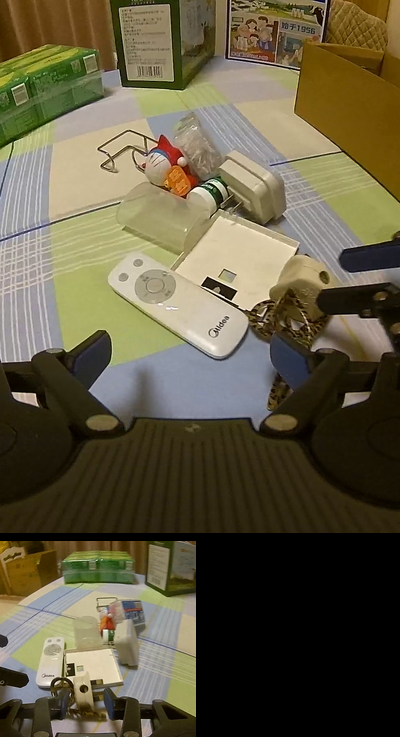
**Question:** Estimate the distance between the camera and the white plug at pixel 83,690. (in m) Return JSON.
**Answer:** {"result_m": 0.172}

**Question:** Estimate the distance between the camera and the spot at 1,688. (in m) Return JSON.
**Answer:** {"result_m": 0.215}

**Question:** Estimate the distance between the camera and the spot at 15,541. (in m) Return JSON.
**Answer:** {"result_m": 1.300}

**Question:** Estimate the distance between the camera and the spot at 195,628. (in m) Return JSON.
**Answer:** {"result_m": 0.344}

**Question:** Estimate the distance between the camera and the spot at 65,586. (in m) Return JSON.
**Answer:** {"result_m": 0.552}

